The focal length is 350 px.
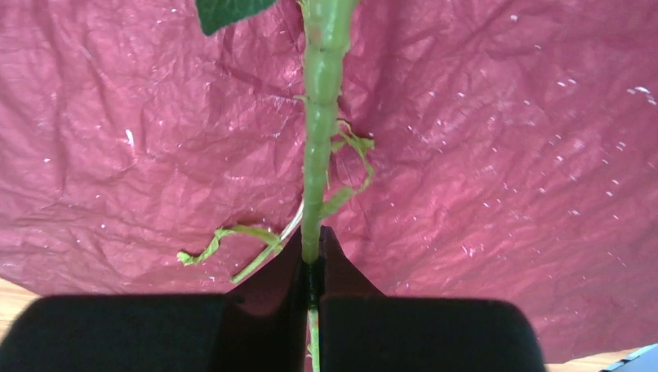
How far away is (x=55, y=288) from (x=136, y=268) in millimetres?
83

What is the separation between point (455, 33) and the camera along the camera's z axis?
0.416 ft

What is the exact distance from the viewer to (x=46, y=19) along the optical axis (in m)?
0.131

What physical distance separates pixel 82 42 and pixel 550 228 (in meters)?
0.241

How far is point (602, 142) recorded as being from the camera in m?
0.154

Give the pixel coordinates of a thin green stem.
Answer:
(320, 132)

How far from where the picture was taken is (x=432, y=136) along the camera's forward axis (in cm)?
15.8

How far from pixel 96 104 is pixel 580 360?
41.4cm

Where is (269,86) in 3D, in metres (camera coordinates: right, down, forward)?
(-0.025, -0.041, 0.146)

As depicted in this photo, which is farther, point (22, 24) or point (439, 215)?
point (439, 215)

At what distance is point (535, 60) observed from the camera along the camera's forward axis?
13.2 cm

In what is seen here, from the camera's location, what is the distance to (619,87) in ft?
0.448

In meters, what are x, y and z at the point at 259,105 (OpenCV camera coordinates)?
(-0.030, -0.035, 0.151)

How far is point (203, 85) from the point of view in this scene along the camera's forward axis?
0.146 meters

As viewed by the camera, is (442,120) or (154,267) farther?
(154,267)

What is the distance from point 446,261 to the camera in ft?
0.721

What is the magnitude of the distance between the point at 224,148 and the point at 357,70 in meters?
0.074

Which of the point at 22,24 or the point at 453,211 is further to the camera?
the point at 453,211
